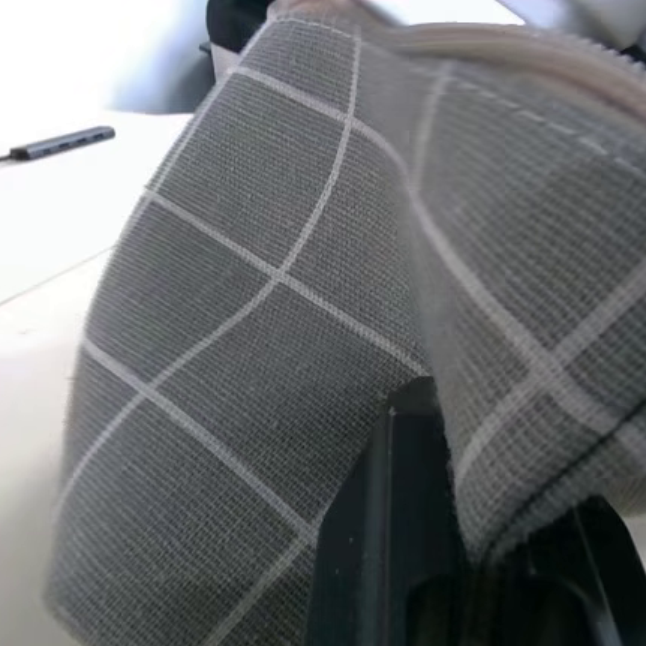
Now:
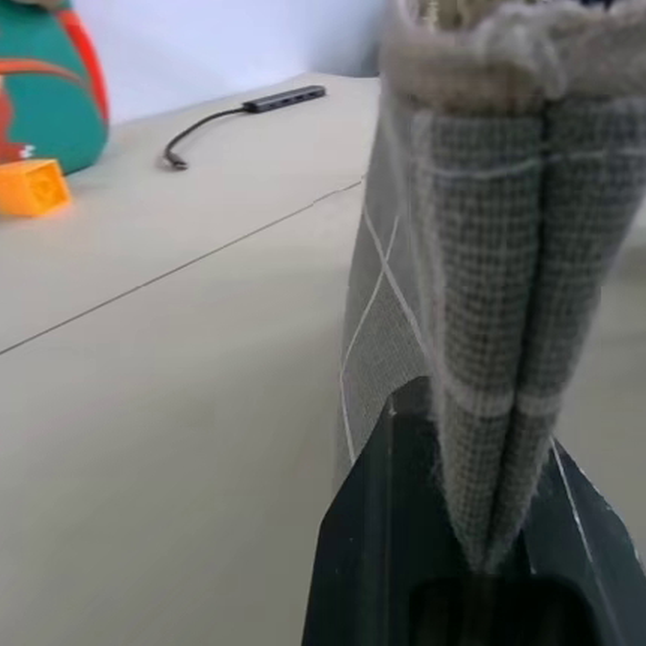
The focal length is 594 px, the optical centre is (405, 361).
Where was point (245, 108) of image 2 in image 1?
[12, 156]
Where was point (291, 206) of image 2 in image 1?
[35, 277]
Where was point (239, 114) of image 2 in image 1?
[3, 163]
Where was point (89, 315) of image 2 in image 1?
out of view
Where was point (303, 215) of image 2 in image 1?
[47, 288]
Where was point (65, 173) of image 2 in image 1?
out of view
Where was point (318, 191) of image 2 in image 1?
[73, 255]
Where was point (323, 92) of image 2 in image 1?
[111, 133]
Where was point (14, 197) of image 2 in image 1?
out of view
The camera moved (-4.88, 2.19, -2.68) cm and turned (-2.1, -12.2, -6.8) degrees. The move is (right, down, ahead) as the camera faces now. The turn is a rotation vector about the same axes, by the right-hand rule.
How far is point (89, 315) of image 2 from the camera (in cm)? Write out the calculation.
Match in image 1: out of view, so can't triangulate
Depth by eye ≈ 27.3 cm
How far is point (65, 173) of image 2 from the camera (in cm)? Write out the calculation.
Match in image 1: out of view, so can't triangulate
Depth by eye ≈ 46.3 cm
